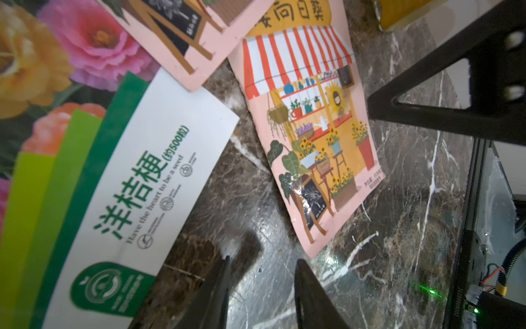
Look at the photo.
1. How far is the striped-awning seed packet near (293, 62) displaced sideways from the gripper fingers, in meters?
Right: 0.021 m.
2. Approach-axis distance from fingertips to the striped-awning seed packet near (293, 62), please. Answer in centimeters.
About 7.4 cm.
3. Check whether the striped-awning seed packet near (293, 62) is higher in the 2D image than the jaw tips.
Yes.
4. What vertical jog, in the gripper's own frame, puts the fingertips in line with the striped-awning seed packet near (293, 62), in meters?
Up: 0.089 m.
